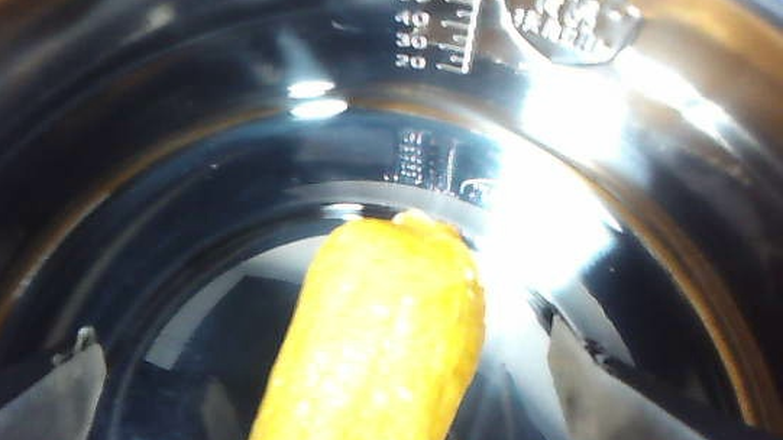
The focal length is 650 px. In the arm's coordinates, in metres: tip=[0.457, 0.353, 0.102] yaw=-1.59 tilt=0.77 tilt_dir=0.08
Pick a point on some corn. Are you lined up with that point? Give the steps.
Corn: pixel (375, 362)
Spot straight below the gripper: (330, 348)
Gap right in the picture ≈ 0.009 m
Gap up in the picture ≈ -0.006 m
Picture right, in the arm's axes = (cos(yaw), sin(yaw)) = (cos(-1.59), sin(-1.59)) = (-0.019, -1.000)
Picture up, in the arm's axes = (-sin(yaw), cos(yaw)) = (1.000, -0.019)
Move = gap right × picture right + gap up × picture up = 0.009 × (-0.019, -1.000) + (-0.006) × (1.000, -0.019) = (-0.006, -0.009) m
New position = tip + move = (0.457, 0.353) + (-0.006, -0.009) = (0.451, 0.344) m
Distance to move = √((-0.006)² + (-0.009)²) = 0.011 m
Lined up (within 0.02 m)? 0.011 < 0.02, so yes
